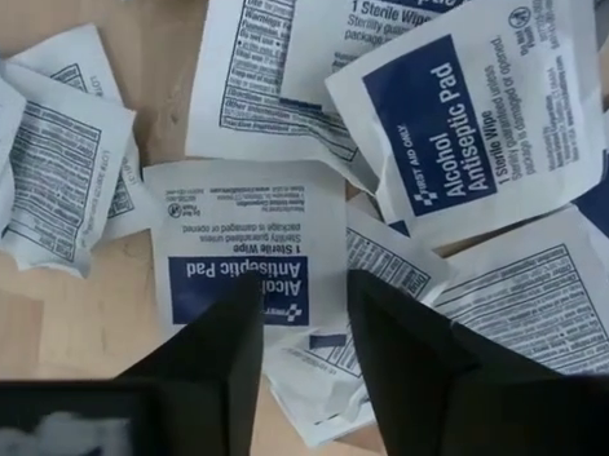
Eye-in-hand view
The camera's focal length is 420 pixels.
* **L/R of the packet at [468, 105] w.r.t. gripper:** right
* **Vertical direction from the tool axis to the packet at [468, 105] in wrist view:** up
